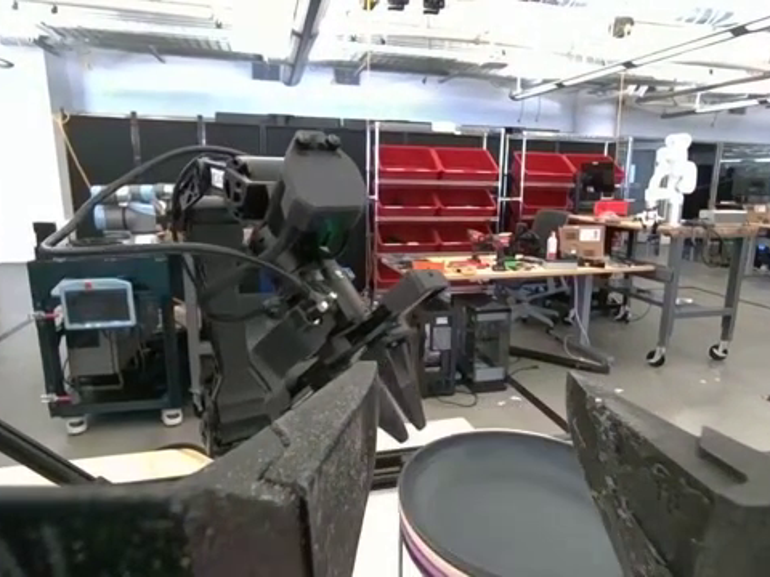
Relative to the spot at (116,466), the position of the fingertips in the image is higher.
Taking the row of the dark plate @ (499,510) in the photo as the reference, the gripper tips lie above it.
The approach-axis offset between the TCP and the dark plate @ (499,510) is 8 inches.
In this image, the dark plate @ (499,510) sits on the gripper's right.
